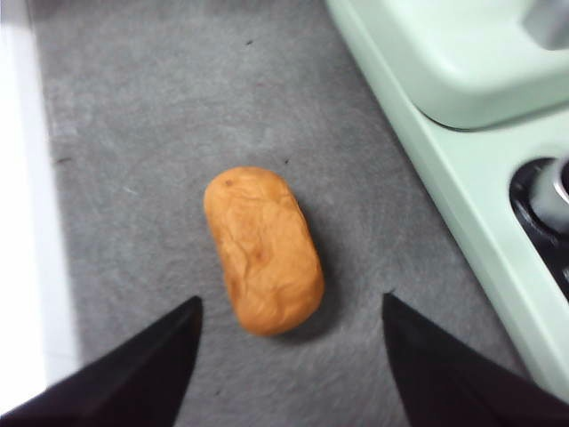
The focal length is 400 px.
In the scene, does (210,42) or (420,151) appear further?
(210,42)

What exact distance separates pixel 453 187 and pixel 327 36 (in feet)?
0.582

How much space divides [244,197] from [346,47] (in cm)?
17.6

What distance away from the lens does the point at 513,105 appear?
199mm

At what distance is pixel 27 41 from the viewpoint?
30.3 cm

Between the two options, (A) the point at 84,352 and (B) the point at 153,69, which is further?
(B) the point at 153,69

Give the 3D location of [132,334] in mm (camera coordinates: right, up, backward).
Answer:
(-85, -65, -215)

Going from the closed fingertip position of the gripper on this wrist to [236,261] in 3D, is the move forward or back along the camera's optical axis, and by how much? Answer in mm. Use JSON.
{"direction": "forward", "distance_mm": 63}

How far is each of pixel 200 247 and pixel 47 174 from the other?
0.363ft

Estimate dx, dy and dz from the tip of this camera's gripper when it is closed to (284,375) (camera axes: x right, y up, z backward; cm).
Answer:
(-0.5, -5.5, -8.5)

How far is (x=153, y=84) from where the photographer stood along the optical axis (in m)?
0.289

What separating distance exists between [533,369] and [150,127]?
0.850 ft

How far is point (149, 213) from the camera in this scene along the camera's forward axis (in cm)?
24.5

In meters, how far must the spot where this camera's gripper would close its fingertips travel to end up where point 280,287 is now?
0.060

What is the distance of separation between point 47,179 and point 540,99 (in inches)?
11.23

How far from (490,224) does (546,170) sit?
0.113 feet

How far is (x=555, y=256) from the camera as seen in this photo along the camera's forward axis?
181mm

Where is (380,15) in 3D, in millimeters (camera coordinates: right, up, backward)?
(48, 108, -221)

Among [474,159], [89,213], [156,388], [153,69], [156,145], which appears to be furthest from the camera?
[153,69]

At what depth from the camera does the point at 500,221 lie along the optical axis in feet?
0.618

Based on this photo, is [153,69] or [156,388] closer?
[156,388]

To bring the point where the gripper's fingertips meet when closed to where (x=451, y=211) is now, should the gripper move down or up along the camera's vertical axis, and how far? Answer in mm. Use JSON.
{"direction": "up", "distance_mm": 30}

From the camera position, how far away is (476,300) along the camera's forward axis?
0.229 m

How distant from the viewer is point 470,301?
0.228 meters

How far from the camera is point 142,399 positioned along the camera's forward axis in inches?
3.31

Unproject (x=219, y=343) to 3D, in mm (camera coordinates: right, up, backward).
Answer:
(-39, -70, -214)

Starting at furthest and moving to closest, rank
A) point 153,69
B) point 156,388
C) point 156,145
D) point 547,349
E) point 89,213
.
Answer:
point 153,69 → point 156,145 → point 89,213 → point 547,349 → point 156,388
